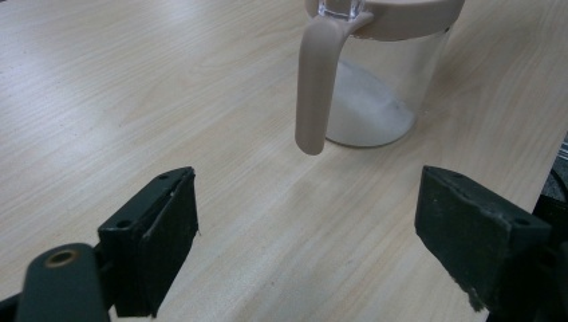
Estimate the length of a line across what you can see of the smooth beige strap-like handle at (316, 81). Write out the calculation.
Physical size ≈ 6.0 cm
Endpoints: (295, 136), (340, 21)
Apparent size = √((340 − 295)² + (136 − 21)²) = 123 px
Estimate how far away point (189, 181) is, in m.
0.09
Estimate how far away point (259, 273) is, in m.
0.14
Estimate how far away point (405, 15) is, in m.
0.12
